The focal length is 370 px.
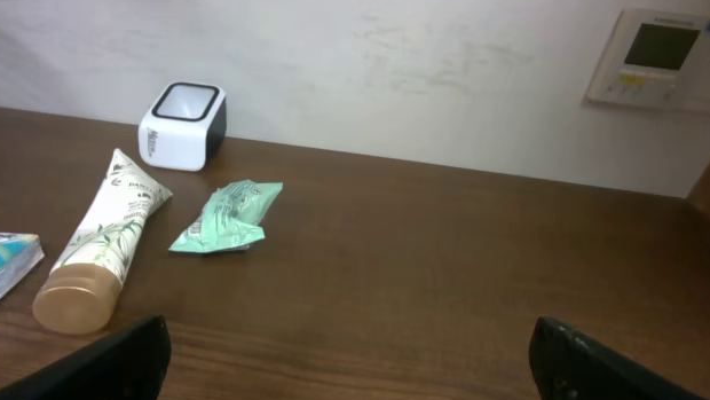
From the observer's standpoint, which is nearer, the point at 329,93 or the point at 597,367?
the point at 597,367

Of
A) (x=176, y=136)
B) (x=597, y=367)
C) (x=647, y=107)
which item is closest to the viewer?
(x=597, y=367)

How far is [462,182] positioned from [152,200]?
42.7 cm

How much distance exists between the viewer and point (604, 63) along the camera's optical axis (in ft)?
1.73

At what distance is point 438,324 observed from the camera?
325 millimetres

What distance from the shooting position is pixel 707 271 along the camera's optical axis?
455 millimetres

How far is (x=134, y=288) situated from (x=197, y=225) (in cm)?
7.5

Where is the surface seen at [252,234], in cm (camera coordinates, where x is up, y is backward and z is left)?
(-3.3, -35.7, 9.9)

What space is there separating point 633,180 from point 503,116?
0.26 meters

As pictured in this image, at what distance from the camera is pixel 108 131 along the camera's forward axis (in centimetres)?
58.1

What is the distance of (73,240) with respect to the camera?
305mm

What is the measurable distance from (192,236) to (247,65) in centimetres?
32.8

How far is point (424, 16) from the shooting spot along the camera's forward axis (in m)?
0.52

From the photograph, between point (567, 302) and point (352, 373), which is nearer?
point (352, 373)

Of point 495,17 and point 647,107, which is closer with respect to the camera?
point 495,17

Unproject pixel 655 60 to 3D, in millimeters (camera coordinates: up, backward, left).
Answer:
(195, -521, -420)

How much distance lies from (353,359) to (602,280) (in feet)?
1.00

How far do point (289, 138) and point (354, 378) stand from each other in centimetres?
43.7

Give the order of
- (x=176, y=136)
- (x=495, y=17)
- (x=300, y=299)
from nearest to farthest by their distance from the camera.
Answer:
(x=300, y=299), (x=176, y=136), (x=495, y=17)

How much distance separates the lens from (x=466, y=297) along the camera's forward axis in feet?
1.18

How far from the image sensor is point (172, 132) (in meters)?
0.48

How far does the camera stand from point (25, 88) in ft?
1.96

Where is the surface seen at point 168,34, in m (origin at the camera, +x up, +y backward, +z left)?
(0.249, -0.549, 0.280)
